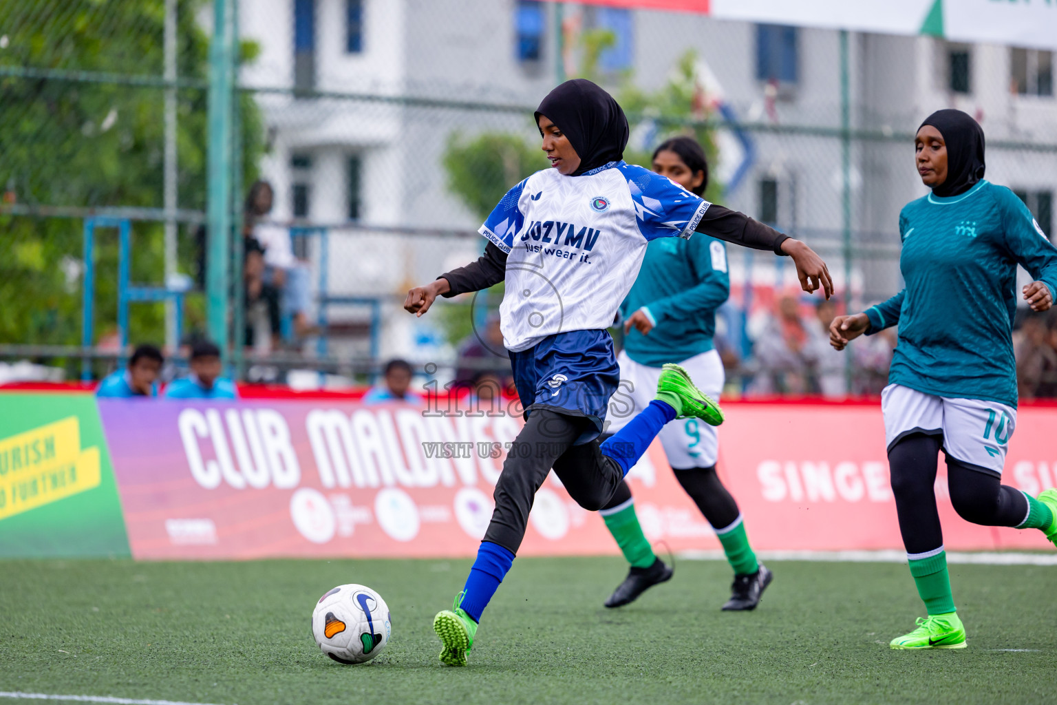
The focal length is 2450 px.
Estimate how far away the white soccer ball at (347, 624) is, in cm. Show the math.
Endpoints: (351, 584), (351, 664)
Real size ≈ 27.3 cm
Size in pixels = 664 - 584 = 80 px
Distance = focal length × real size / size in pixels = 2450 × 27.3 / 80 = 836.1 cm
